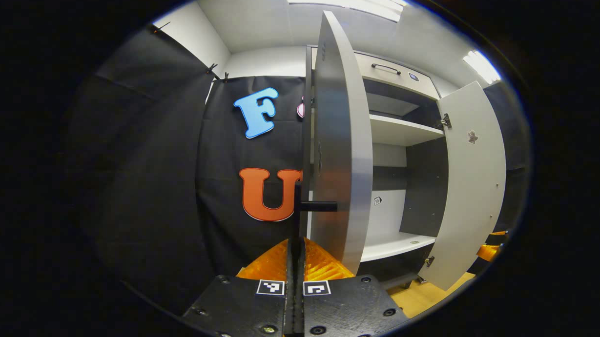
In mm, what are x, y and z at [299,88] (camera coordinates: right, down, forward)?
(-7, -517, 765)

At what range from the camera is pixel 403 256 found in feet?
1.573

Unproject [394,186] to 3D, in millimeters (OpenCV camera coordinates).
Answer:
(422, 88, 592)

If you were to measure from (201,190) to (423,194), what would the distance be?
97.8 centimetres

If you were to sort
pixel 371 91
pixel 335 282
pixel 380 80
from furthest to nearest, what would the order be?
pixel 371 91
pixel 380 80
pixel 335 282

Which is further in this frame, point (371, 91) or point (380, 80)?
point (371, 91)

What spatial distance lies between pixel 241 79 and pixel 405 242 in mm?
1217

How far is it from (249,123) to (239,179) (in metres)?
0.324

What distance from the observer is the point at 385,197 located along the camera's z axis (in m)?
0.592

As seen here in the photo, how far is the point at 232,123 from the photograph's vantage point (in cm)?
71.4

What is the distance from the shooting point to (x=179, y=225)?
440 mm

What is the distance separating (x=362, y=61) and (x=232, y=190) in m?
0.789

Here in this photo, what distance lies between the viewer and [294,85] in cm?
76.8

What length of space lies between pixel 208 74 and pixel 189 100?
0.245 meters

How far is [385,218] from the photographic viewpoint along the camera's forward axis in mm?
590

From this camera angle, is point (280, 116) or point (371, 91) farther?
point (280, 116)

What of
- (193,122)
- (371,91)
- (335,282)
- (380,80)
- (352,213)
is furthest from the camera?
(193,122)

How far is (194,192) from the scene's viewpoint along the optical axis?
562 mm

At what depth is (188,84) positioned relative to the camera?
0.459m

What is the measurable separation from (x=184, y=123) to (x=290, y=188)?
23.36 inches

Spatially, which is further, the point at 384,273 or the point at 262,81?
the point at 262,81

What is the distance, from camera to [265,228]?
2.234 ft

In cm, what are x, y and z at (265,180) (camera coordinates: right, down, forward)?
(-16.0, 6.2, 70.8)
